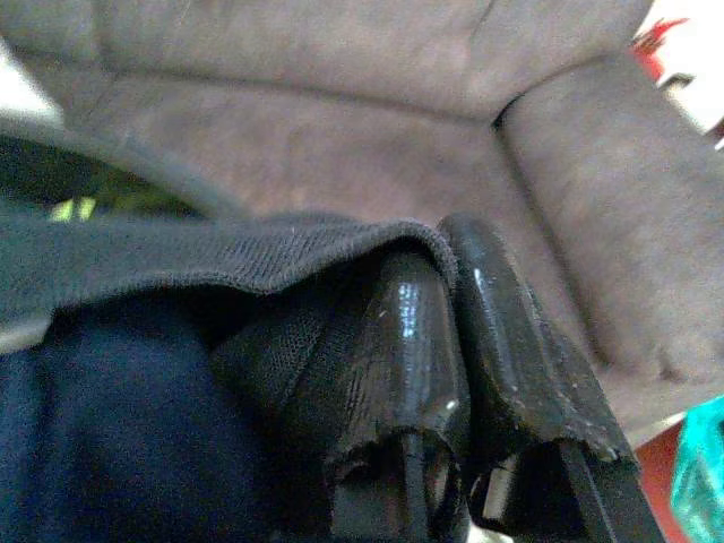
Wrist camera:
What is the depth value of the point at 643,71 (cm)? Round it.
Approximately 78 cm.
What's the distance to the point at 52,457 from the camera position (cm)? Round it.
Approximately 8 cm.
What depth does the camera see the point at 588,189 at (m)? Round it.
Approximately 0.64 m.
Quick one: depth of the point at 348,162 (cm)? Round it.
Approximately 65 cm.
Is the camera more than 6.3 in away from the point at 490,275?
No.
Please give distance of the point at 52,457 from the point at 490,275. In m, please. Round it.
Approximately 0.08 m.
